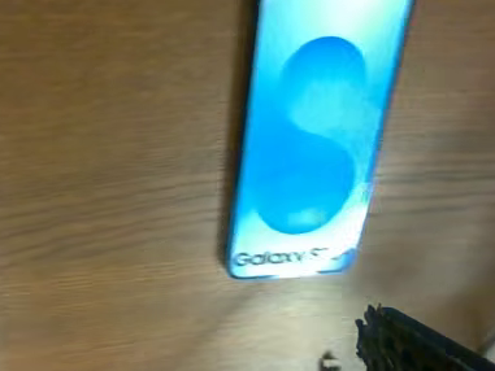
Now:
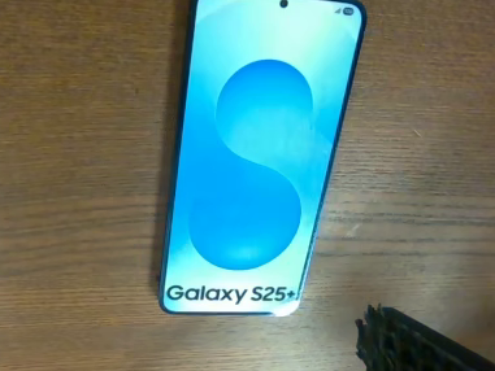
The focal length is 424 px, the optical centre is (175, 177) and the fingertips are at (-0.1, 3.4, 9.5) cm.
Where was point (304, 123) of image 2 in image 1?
[358, 95]
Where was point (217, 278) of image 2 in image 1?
[279, 243]
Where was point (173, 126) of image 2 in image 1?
[240, 105]
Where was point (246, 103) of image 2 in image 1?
[306, 78]
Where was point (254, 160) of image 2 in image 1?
[313, 132]
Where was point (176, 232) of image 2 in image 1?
[243, 204]
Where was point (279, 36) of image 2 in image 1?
[337, 14]
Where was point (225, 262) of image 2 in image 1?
[286, 228]
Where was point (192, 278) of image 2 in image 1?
[258, 244]
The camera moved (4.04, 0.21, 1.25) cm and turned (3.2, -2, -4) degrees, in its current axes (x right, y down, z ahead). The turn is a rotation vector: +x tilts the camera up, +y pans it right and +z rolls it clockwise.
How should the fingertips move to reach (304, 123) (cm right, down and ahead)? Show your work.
In image 1: (358, 95)
Lens distortion: small
Corrected for the turn = (358, 95) rotated by (-3.2, 2, 4) degrees = (379, 132)
Disparity in x = 379 - 304 = 75 px
Pixels from centre = 379 - 175 = 204 px
Depth = (focal length * move right - pixels from centre * move ahead) / disparity = (424 * 4.04 - 204 * 1.25) / 75 = (1712.96 - 255) / 75 = 1457.96 / 75 = 19.4 cm
Right of the camera = (x - centre x) * depth / focal length = (304 - 175) * 19.4 / 424 = 5.9 cm
Down from the camera = (y - centre y) * depth / focal length = (123 - 177) * 19.4 / 424 = -2.5 cm
Offset = (right, down, depth) - fingertips = (5.9, -2.5, 19.4) - (-0.1, 3.4, 9.5) = (6.0, -5.9, 9.9) cm
Is that point where the fingertips would close? no
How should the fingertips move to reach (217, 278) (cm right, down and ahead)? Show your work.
In image 1: (279, 243)
Lens distortion: small
Corrected for the turn = (279, 243) rotated by (-3.2, 2, 4) degrees = (290, 276)
Disparity in x = 290 - 217 = 73 px
Pixels from centre = 290 - 175 = 115 px
Depth = (focal length * move right - pixels from centre * move ahead) / disparity = (424 * 4.04 - 115 * 1.25) / 73 = (1712.96 - 143.75) / 73 = 1569.21 / 73 = 21.5 cm
Right of the camera = (x - centre x) * depth / focal length = (217 - 175) * 21.5 / 424 = 2.1 cm
Down from the camera = (y - centre y) * depth / focal length = (278 - 177) * 21.5 / 424 = 5.1 cm
Offset = (right, down, depth) - fingertips = (2.1, 5.1, 21.5) - (-0.1, 3.4, 9.5) = (2.2, 1.7, 12.0) cm
Is that point where the fingertips would close? no
